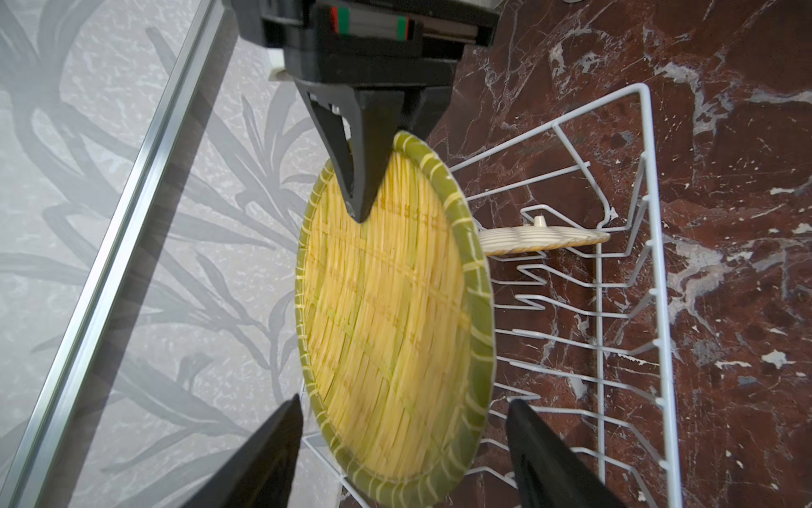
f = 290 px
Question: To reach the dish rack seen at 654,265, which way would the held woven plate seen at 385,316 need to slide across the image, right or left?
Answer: right

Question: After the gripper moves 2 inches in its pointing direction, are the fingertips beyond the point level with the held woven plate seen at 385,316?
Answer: no

